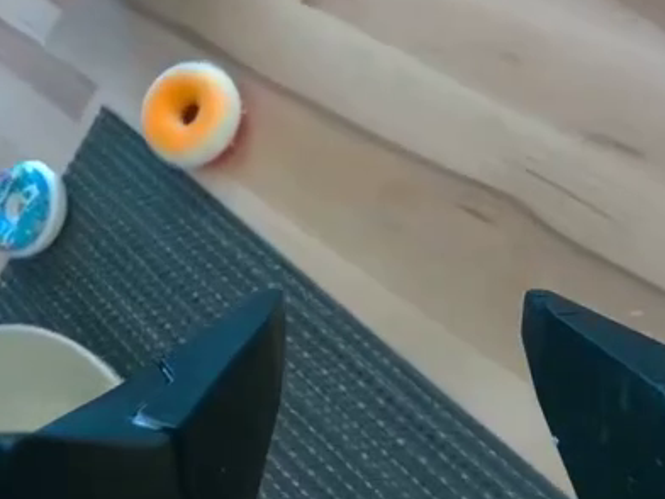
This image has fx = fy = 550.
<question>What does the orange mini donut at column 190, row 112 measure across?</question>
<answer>Just about 4.8 cm.</answer>
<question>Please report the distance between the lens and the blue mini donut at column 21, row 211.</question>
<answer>Roughly 28.1 cm from the viewpoint.</answer>
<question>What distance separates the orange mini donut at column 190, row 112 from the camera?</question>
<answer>About 25.5 cm from the camera.</answer>
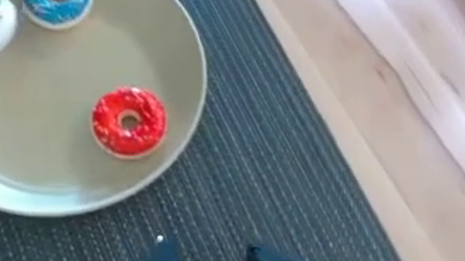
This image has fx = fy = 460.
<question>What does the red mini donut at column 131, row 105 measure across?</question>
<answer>Just about 4.7 cm.</answer>
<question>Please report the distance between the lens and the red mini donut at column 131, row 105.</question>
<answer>Roughly 29.7 cm from the viewpoint.</answer>
